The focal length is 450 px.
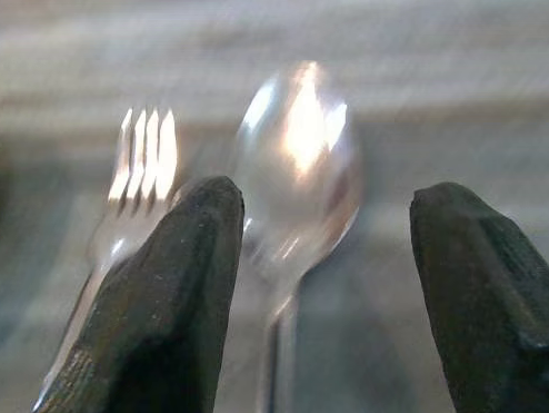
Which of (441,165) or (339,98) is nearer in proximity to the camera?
(441,165)

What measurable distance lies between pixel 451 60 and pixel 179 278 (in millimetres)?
136

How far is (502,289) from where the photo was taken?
0.063 metres

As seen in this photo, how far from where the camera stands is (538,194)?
0.114 meters

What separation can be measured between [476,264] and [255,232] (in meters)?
0.068

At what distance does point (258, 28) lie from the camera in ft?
0.679

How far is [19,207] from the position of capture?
16.1cm

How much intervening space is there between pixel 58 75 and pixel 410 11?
17.1 centimetres

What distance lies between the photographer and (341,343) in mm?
103

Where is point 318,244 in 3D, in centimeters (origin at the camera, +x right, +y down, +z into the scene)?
(1.2, 1.0, 11.9)

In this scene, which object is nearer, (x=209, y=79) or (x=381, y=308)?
(x=381, y=308)

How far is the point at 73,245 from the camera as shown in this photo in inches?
5.65

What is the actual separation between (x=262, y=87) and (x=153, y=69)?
61mm

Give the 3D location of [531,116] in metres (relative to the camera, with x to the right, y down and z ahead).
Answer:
(0.078, -0.027, 0.132)

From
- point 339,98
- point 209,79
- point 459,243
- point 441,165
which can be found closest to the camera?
point 459,243

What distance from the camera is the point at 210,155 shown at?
0.154 meters

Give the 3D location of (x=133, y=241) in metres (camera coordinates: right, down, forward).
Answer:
(-0.041, 0.010, 0.134)

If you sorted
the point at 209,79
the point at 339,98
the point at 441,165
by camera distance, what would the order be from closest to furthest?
the point at 441,165 → the point at 339,98 → the point at 209,79

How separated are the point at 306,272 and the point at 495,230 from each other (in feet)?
0.169

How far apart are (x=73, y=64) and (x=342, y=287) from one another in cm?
19.0

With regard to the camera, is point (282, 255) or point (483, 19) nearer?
point (282, 255)

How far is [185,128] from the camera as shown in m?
0.167

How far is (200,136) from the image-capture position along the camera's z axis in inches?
6.37
